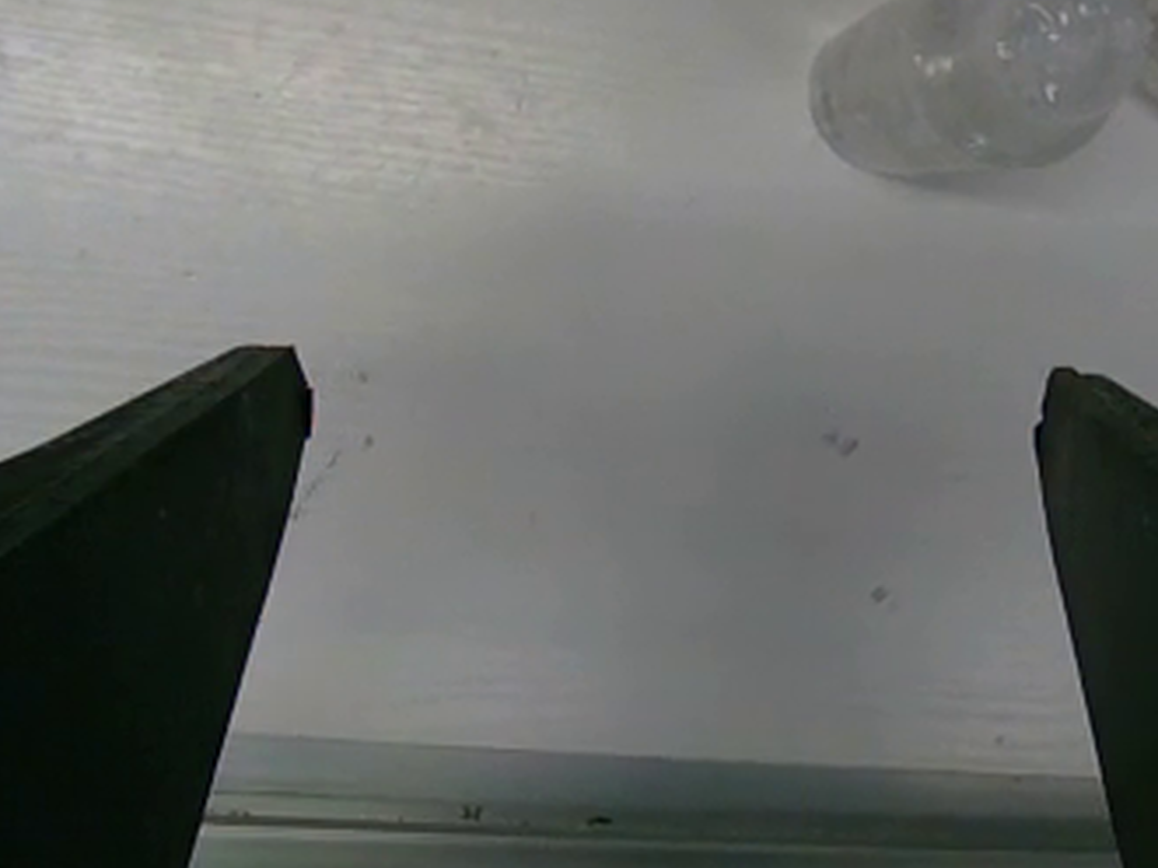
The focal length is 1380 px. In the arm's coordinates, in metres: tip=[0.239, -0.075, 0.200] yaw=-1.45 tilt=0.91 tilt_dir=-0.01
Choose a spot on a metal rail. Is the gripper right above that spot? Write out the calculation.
Metal rail: pixel (648, 820)
Spot straight below the gripper: (565, 321)
Gap right in the picture ≈ 0.023 m
Gap up in the picture ≈ -0.128 m
Picture right, in the arm's axes = (cos(yaw), sin(yaw)) = (cos(-1.45), sin(-1.45)) = (0.121, -0.993)
Picture up, in the arm's axes = (-sin(yaw), cos(yaw)) = (0.993, 0.121)
Move = gap right × picture right + gap up × picture up = 0.023 × (0.121, -0.993) + (-0.128) × (0.993, 0.121) = (-0.124, -0.038) m
Goal = tip + move = (0.239, -0.075) + (-0.124, -0.038) = (0.115, -0.113) m
Length of the move = √((-0.124)² + (-0.038)²) = 0.130 m
Lined up (within 0.02 m)? 0.130 ≥ 0.02, so no
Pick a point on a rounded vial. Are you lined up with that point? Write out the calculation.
Rounded vial: pixel (974, 68)
Spot straight below the gripper: (565, 321)
Gap right in the picture ≈ 0.063 m
Gap up in the picture ≈ 0.048 m
Picture right, in the arm's axes = (cos(yaw), sin(yaw)) = (cos(-1.45), sin(-1.45)) = (0.121, -0.993)
Picture up, in the arm's axes = (-sin(yaw), cos(yaw)) = (0.993, 0.121)
Move = gap right × picture right + gap up × picture up = 0.063 × (0.121, -0.993) + 0.048 × (0.993, 0.121) = (0.055, -0.057) m
Goal = tip + move = (0.239, -0.075) + (0.055, -0.057) = (0.294, -0.132) m
Length of the move = √(0.055² + (-0.057)²) = 0.079 m
Lined up (within 0.02 m)? 0.079 ≥ 0.02, so no
